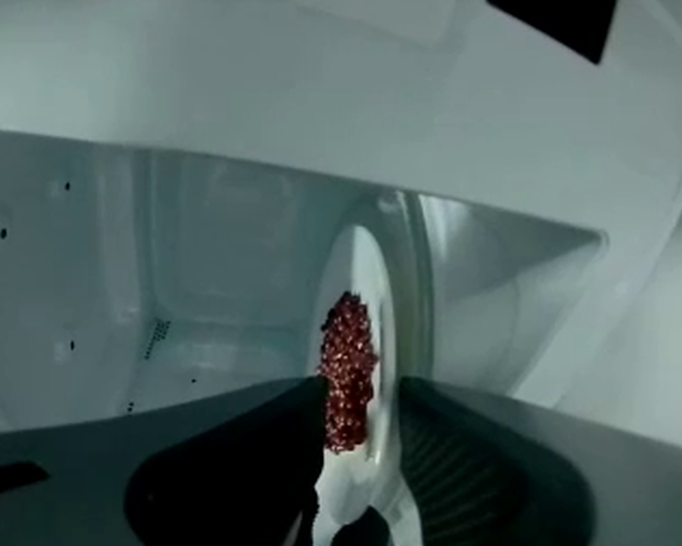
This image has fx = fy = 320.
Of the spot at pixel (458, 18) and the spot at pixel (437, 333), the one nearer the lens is the spot at pixel (458, 18).
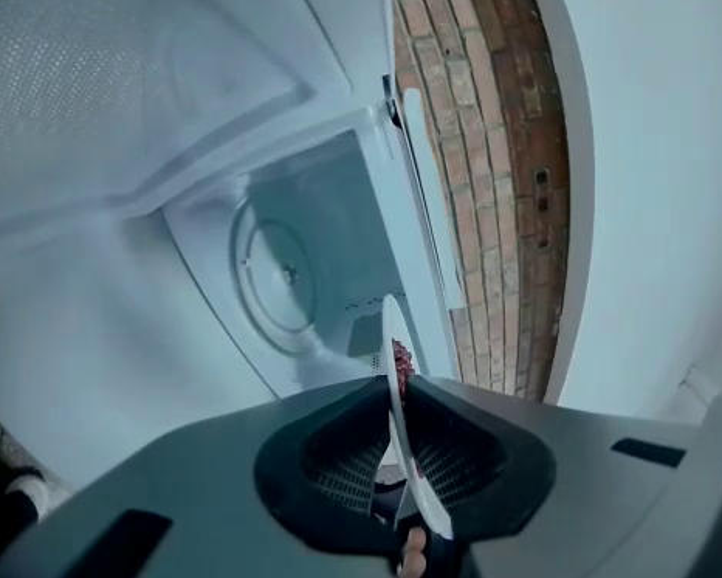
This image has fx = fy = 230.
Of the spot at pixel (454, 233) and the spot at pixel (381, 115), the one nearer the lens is the spot at pixel (381, 115).
